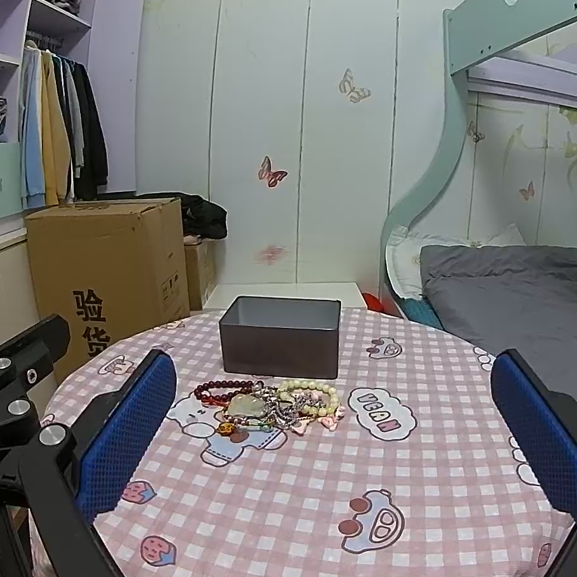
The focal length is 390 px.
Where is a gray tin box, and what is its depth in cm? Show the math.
Pixel: (269, 337)
Edges: (220, 334), (338, 340)
Size in the image = √((338 − 220)² + (340 − 334)²) = 118 px
Real size ≈ 14.0 cm
Depth = focal length × real size ÷ size in the image = 390 × 14.0 ÷ 118 = 46.3 cm
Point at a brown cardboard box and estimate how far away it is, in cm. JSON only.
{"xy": [106, 262], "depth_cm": 95.4}
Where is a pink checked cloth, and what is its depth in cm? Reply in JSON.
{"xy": [410, 529], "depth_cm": 23.1}
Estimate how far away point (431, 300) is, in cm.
135.1
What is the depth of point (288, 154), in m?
1.637
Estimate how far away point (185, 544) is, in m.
0.206
